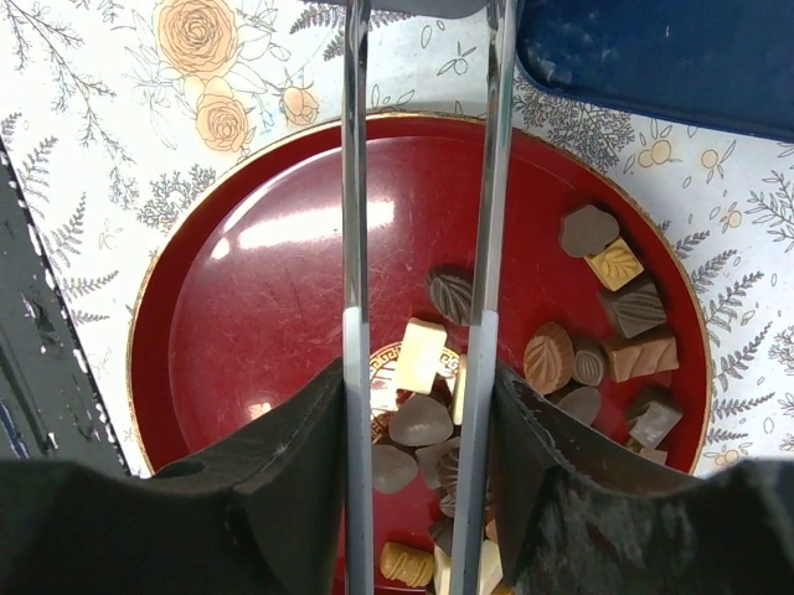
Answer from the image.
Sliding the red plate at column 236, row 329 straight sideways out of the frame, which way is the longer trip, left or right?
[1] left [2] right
2

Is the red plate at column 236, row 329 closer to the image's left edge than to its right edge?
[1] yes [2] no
1

